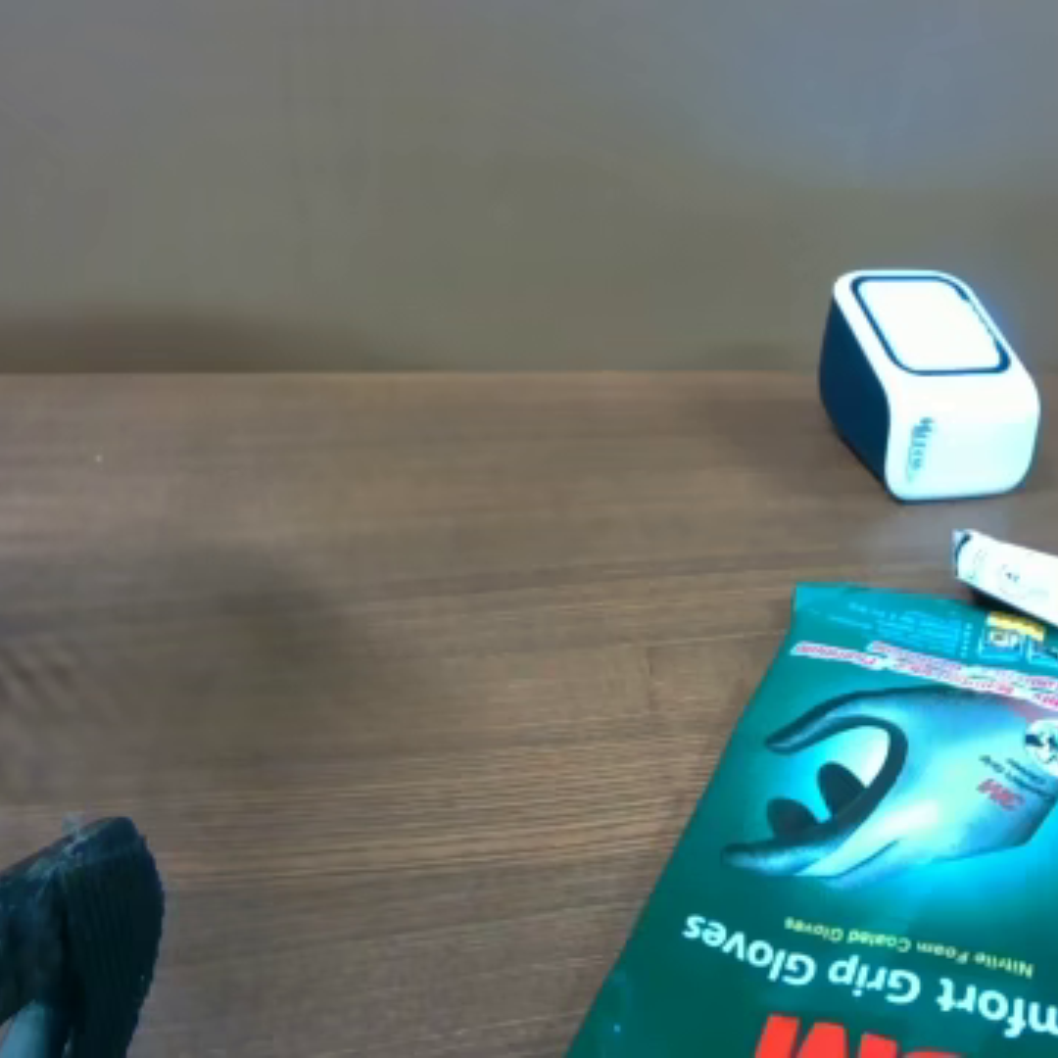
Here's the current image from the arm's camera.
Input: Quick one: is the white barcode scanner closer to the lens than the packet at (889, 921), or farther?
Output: farther
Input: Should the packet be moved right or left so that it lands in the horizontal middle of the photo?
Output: left
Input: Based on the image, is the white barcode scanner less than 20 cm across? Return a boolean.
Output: true
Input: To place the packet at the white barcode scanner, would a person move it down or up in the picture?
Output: up
